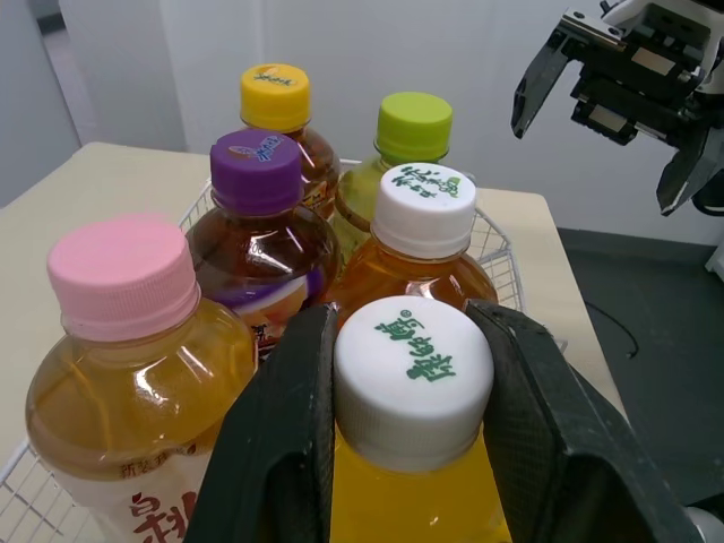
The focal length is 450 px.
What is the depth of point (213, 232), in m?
0.174
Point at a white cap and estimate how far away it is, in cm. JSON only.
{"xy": [415, 381], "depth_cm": 7.7}
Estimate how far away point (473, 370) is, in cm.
7.9
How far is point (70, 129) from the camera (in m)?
0.840
